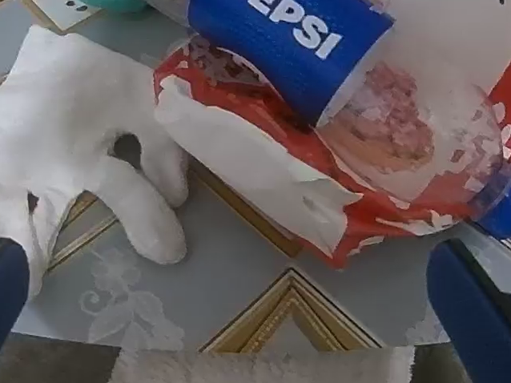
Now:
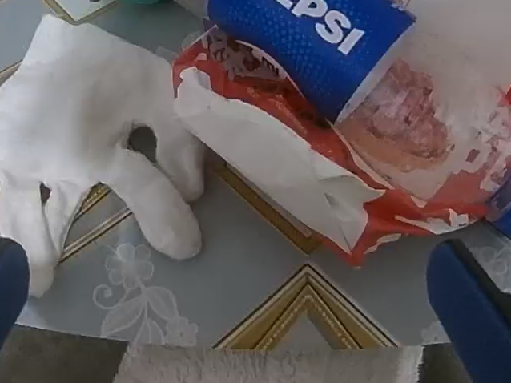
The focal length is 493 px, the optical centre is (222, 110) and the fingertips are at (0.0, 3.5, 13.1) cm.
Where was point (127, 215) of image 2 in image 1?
[113, 222]
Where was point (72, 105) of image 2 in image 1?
[56, 114]
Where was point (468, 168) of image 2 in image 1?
[452, 169]
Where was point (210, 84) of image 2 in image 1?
[189, 91]
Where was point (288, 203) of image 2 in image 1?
[268, 207]
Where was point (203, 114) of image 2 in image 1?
[181, 121]
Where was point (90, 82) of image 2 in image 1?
[73, 92]
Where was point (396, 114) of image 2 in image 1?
[378, 117]
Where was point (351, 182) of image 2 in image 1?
[327, 185]
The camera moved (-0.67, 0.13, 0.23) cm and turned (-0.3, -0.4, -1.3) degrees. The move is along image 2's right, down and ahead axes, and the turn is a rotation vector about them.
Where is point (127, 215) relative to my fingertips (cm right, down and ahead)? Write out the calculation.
In image 1: (113, 222)
Lens distortion: too large to triangulate
Estimated depth ≈ 22.7 cm
Right of the camera ≈ -4.5 cm
Down from the camera ≈ 5.0 cm
Offset = (right, down, depth) - fingertips = (-4.5, 5.0, 22.7) - (0.0, 3.5, 13.1) = (-4.5, 1.5, 9.6) cm
If I closed now, would that point be between the fingertips? no
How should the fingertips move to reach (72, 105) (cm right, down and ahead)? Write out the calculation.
In image 1: (56, 114)
Lens distortion: too large to triangulate
Estimated depth ≈ 24.4 cm
Right of the camera ≈ -7.7 cm
Down from the camera ≈ -0.3 cm
Offset = (right, down, depth) - fingertips = (-7.7, -0.3, 24.4) - (0.0, 3.5, 13.1) = (-7.7, -3.8, 11.3) cm
If I closed now, would that point be between the fingertips? no
